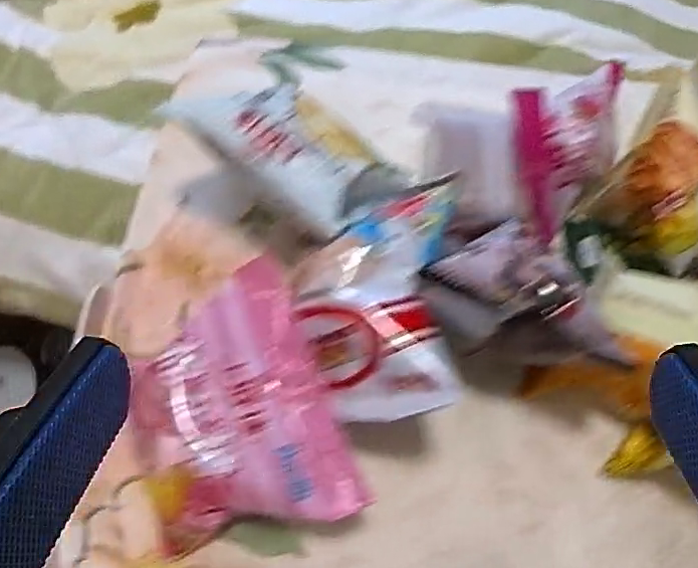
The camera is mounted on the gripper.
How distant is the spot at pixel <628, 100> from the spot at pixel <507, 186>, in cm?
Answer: Around 18.3 cm.
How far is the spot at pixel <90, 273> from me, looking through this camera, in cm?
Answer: 61.7 cm or so.
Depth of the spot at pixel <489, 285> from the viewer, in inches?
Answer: I'd say 10.6 in.
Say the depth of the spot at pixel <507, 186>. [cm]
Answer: I'd say 36.4 cm.
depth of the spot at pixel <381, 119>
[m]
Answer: About 0.423 m from the camera.
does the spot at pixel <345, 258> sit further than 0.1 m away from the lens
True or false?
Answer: True
